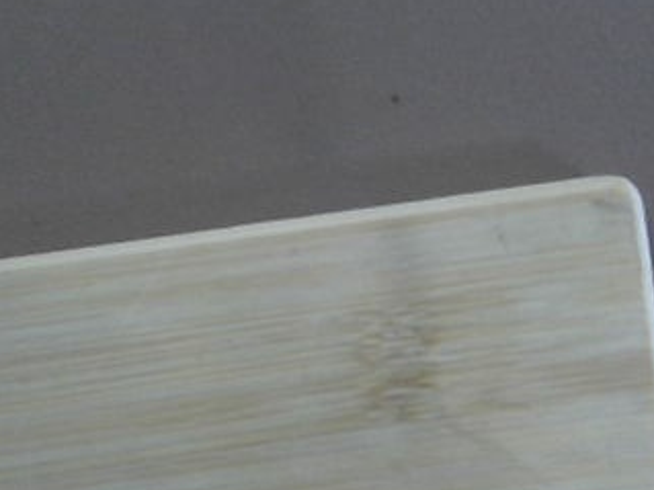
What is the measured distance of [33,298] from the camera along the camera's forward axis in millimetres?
152

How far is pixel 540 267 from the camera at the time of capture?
15.4 centimetres

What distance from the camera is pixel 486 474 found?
15.3 cm

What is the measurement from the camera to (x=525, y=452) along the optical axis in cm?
15.3

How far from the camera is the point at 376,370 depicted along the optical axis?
153 mm

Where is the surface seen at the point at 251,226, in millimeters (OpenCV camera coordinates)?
(-13, -3, 158)

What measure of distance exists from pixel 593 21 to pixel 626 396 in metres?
0.07

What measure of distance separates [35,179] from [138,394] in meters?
0.04

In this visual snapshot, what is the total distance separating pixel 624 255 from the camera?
0.15 metres

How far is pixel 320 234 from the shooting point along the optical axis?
15.3 cm

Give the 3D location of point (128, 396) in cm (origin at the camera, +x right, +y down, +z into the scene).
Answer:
(-3.2, 2.4, 15.1)

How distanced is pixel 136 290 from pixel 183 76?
4.0 centimetres

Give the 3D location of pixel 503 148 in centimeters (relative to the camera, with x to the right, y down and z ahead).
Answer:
(3.1, -1.7, 16.8)

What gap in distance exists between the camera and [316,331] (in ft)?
0.50

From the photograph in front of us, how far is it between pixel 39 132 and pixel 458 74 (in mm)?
74

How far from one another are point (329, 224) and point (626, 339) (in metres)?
0.05

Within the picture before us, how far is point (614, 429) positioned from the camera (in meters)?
0.15

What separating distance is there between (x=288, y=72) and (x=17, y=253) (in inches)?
2.23
